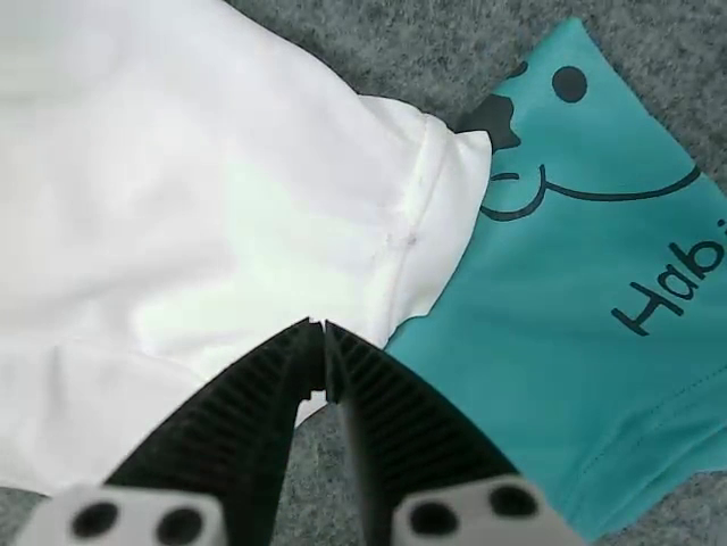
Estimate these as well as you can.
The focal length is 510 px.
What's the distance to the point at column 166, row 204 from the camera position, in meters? roughly 0.175 m
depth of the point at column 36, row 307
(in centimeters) roughly 18.6 cm
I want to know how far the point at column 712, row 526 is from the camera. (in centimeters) roughly 25.2 cm
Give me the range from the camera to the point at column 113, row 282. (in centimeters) roughly 18.5 cm
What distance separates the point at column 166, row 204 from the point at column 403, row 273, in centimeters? roughly 8.3 cm
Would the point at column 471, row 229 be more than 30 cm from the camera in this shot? no
